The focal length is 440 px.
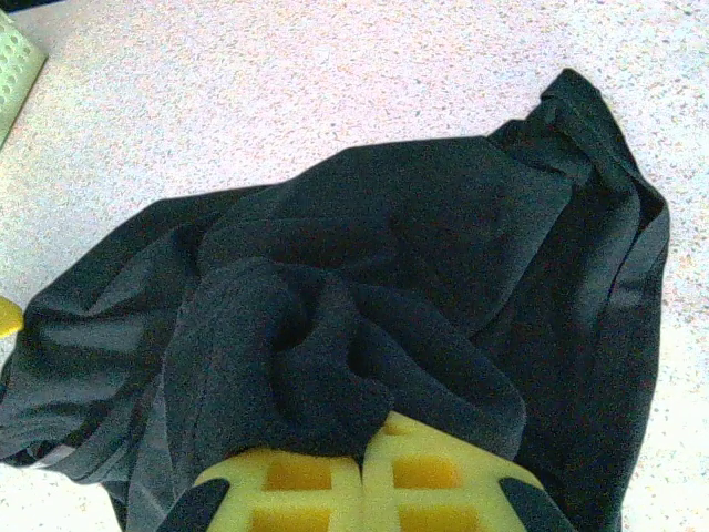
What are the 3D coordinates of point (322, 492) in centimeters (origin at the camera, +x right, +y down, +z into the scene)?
(-0.5, 3.1, 6.1)

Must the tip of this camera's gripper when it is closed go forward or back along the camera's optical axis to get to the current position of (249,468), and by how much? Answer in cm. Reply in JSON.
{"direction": "back", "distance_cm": 2.6}

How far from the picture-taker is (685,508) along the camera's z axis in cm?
21.0

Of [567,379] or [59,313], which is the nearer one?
[567,379]

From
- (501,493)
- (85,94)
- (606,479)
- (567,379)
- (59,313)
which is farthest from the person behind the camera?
(85,94)

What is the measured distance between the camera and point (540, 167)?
288mm

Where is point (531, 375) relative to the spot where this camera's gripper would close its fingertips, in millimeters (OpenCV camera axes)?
(99, 26, 155)

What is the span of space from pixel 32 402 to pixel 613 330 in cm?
39.0

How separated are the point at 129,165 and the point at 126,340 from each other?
20.2 centimetres

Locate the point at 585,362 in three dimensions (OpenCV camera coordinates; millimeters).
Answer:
(129, 52, 242)

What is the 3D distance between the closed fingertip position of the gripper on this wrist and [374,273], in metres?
0.19

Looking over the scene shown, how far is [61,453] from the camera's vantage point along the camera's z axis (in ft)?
1.00

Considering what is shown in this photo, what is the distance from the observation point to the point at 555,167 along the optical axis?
28.1cm

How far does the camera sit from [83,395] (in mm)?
311

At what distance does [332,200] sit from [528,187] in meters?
0.13

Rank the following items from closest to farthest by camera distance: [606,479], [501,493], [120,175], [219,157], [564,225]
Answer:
1. [501,493]
2. [606,479]
3. [564,225]
4. [219,157]
5. [120,175]

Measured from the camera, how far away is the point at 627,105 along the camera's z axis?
0.954 feet

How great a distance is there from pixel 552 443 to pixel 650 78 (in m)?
0.25

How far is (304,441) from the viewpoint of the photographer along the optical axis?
0.244ft

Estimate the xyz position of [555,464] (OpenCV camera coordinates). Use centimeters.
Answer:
(10.5, 10.2, 22.6)

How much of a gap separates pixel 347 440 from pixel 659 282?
0.24 m

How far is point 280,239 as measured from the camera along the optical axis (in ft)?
0.95

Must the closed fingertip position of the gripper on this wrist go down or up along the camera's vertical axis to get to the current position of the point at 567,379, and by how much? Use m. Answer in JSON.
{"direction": "down", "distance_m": 0.027}

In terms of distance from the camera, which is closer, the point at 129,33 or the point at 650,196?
the point at 650,196

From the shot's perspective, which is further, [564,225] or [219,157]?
[219,157]

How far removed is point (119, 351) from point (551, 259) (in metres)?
0.31

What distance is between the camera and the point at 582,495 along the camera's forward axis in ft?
0.70
